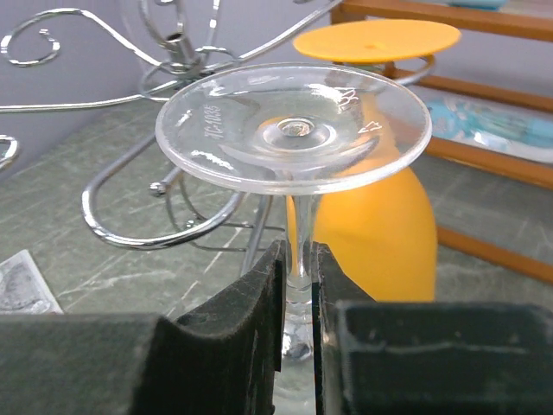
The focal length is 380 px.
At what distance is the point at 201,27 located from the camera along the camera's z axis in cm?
74.9

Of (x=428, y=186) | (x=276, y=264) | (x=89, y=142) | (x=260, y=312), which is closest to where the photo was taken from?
(x=260, y=312)

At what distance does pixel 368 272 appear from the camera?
0.662 ft

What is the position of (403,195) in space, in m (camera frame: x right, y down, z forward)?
(0.069, -0.006, 0.198)

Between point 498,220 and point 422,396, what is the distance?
1.758 feet

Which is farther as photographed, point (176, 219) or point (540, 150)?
point (176, 219)

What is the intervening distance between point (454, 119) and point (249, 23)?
1.428ft

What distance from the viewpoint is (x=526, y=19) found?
25.6cm

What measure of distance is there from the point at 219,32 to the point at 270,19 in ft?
0.440

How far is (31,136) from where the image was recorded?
0.796 meters

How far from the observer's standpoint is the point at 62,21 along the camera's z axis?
786mm

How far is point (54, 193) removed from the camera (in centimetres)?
70.8

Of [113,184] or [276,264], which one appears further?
[113,184]

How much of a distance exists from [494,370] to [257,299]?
2.50 inches

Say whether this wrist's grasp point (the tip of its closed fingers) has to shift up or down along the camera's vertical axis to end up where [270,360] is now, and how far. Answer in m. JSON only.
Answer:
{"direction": "down", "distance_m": 0.022}

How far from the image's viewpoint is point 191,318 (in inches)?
3.05

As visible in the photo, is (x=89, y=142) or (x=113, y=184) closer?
(x=113, y=184)

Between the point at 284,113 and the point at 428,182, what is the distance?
49.5cm

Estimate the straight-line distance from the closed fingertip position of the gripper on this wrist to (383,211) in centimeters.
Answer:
6.6

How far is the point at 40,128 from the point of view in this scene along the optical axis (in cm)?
80.6

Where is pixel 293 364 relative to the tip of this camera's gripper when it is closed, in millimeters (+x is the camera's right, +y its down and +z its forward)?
(8, 146, 244)

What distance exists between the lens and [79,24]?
810mm

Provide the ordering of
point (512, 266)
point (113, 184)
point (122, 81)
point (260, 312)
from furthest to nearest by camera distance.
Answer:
point (122, 81) → point (113, 184) → point (512, 266) → point (260, 312)

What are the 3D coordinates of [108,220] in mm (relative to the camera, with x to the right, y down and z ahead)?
(-267, 20, 631)

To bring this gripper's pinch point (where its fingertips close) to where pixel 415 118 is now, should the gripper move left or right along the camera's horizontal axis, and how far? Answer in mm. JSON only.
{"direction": "right", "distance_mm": 29}

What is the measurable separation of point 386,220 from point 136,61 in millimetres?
918

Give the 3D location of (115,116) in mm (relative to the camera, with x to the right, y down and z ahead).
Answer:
(-351, -201, 862)
